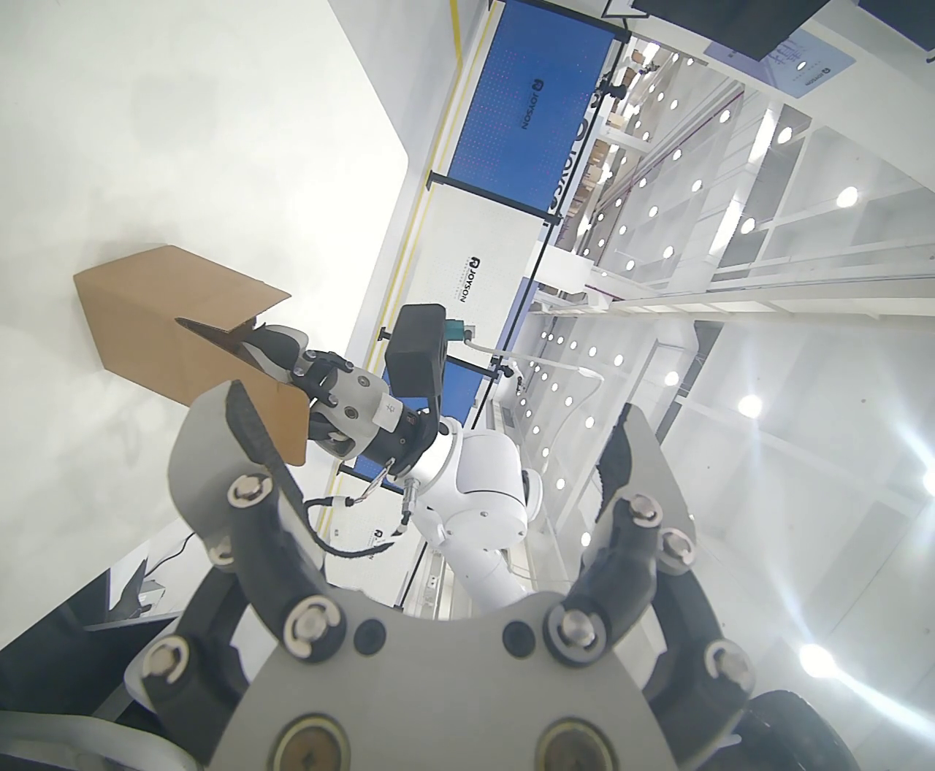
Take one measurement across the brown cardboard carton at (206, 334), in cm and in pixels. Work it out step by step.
Actual size ≈ 10.7 cm
Opposite edges: (173, 399), (238, 273)
Size in pixels = √((238 − 173)² + (399 − 273)²) = 142 px
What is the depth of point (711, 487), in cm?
462.8
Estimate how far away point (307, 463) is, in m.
2.649
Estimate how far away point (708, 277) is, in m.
4.604
